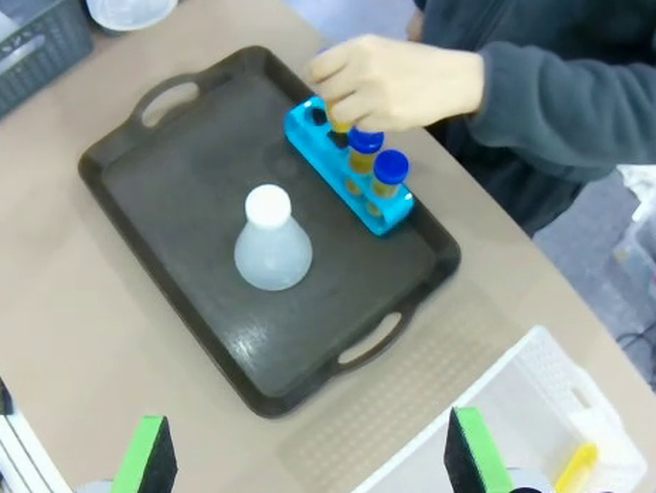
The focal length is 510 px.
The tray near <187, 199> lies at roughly 58 centimeters from the camera.
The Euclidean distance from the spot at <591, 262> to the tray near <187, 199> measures 143 centimeters.
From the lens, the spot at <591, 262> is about 156 centimeters away.
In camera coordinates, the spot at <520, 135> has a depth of 42 centimeters.
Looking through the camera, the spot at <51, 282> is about 54 centimeters away.
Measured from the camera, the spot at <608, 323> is 149 centimeters away.
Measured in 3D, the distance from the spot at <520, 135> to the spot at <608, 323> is 135 centimeters.
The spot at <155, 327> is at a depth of 54 centimeters.
